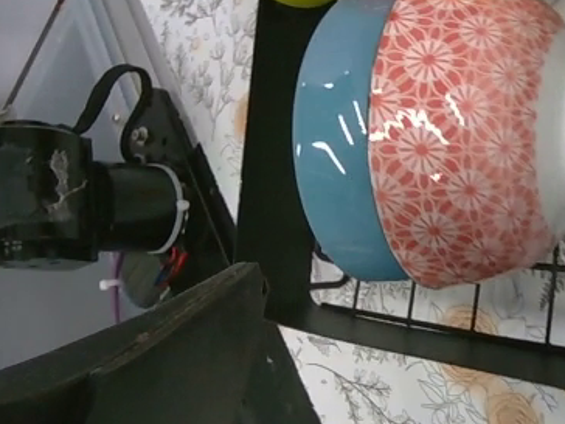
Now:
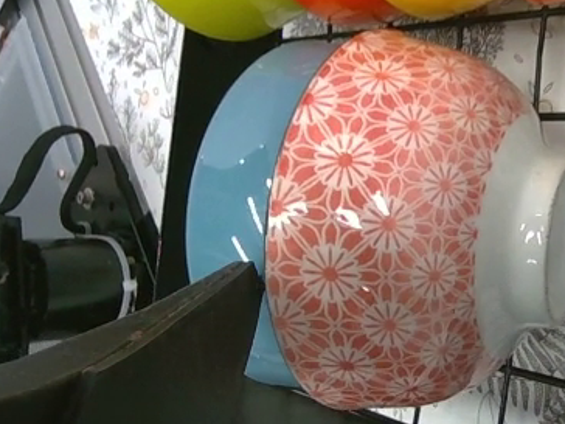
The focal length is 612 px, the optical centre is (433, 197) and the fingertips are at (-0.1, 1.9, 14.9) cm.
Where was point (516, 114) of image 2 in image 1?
[558, 27]
